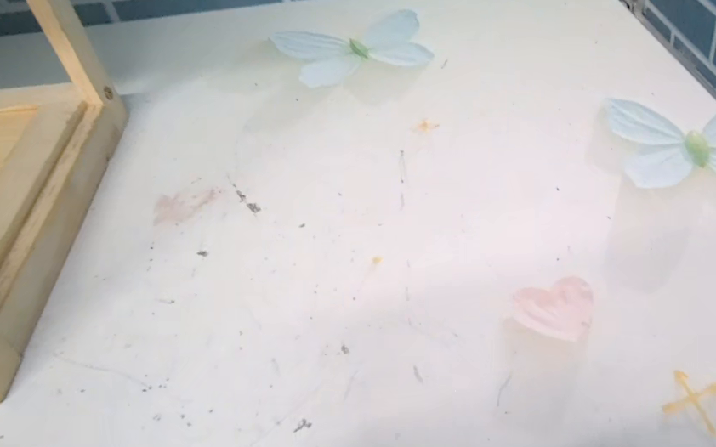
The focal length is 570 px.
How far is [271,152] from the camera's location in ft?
1.166

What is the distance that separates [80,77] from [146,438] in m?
0.203

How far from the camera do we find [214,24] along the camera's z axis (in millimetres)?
480

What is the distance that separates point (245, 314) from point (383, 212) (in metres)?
0.078

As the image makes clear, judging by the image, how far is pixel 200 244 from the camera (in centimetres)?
31.2

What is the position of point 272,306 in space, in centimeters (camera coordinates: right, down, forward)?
(-3.2, 3.4, 27.4)

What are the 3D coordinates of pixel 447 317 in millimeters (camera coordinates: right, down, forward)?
(40, 38, 249)

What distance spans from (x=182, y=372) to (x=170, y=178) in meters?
0.124

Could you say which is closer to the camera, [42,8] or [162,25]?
[42,8]

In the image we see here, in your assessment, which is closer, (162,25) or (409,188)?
(409,188)

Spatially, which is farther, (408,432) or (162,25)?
(162,25)

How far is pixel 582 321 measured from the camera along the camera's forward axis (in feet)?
0.759

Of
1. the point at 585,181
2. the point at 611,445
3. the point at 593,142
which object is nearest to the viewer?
the point at 611,445

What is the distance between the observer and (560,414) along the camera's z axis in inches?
8.12

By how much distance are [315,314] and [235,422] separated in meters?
0.050

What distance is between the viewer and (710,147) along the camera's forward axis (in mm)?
288

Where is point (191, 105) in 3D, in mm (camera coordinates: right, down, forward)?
(-94, -68, 403)

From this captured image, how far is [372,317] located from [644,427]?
120 millimetres

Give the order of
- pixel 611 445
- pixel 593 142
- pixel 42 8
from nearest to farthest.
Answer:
1. pixel 611 445
2. pixel 593 142
3. pixel 42 8

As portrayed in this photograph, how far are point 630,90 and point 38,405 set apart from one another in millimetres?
330

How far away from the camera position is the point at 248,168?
34.7 centimetres

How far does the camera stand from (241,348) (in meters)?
0.262

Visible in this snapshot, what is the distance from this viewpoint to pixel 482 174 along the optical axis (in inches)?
12.19
